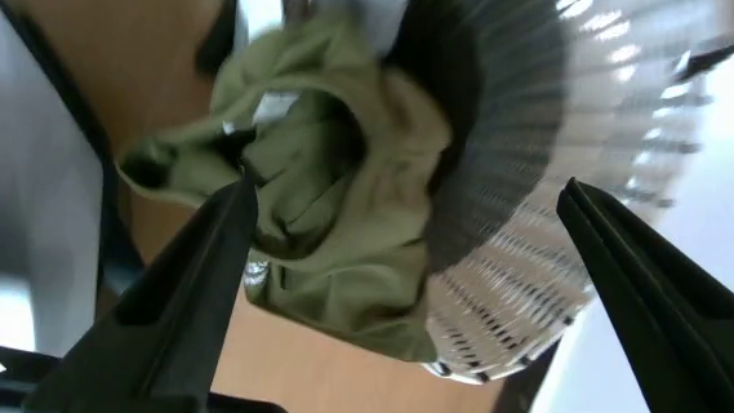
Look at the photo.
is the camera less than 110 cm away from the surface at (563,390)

Yes.

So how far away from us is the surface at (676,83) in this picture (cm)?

34.6

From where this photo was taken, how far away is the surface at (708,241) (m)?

0.644

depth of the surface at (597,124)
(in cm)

40.4

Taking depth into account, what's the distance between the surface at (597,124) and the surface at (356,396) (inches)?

24.4

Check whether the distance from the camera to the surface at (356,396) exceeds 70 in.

No.

